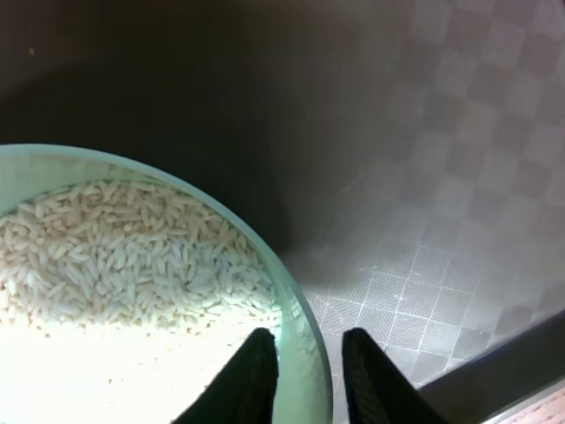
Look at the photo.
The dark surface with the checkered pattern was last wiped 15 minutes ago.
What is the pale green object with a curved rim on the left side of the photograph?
The pale green object is a bowl.

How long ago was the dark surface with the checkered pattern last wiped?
It was last wiped 15 minutes ago.

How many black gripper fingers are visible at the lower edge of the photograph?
Two black gripper fingers are visible.

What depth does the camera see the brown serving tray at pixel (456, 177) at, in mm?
~118 millimetres.

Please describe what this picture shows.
The picture shows a pale green bowl containing white rice on a dark surface with a checkered pattern, with the black fingers of a gripper at the lower edge.

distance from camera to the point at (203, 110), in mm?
~115 millimetres.

